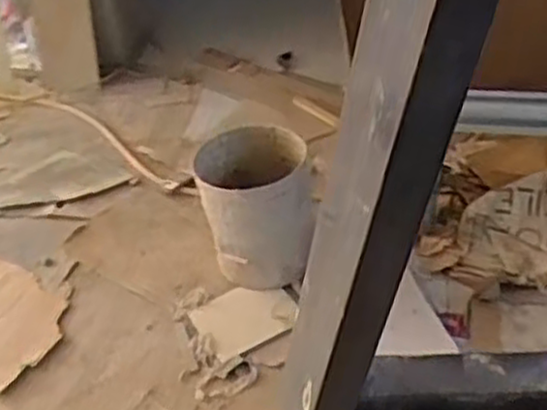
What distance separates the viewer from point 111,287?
2.02 metres

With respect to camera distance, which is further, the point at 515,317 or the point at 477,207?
the point at 477,207

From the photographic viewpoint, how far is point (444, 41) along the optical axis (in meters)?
0.23

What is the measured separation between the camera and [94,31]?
2.65 metres

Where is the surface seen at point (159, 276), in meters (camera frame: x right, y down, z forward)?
(-0.302, 0.188, 2.028)

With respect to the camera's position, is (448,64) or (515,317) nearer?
(448,64)

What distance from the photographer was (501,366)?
46.0 centimetres

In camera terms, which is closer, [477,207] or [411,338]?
[411,338]

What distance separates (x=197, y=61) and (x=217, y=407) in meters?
1.41

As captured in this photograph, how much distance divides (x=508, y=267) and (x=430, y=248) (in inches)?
8.26

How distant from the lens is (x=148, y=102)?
2.65 metres

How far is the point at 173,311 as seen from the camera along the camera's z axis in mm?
1955

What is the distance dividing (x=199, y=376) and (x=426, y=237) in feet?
2.44

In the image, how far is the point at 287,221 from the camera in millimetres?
1796

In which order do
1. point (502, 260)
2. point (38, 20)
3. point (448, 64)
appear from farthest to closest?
point (38, 20)
point (502, 260)
point (448, 64)

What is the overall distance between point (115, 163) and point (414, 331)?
107.6 centimetres

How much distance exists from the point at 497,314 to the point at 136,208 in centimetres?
103.9

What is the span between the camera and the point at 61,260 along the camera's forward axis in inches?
82.90

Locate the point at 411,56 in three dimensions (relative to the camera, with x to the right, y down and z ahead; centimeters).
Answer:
(4.2, -4.5, 23.2)

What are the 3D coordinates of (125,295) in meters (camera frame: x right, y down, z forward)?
(-0.386, 0.236, 2.001)

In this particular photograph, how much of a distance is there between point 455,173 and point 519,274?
34.0 centimetres

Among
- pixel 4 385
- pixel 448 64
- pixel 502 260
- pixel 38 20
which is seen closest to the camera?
pixel 448 64

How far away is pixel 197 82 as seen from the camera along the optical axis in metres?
2.75
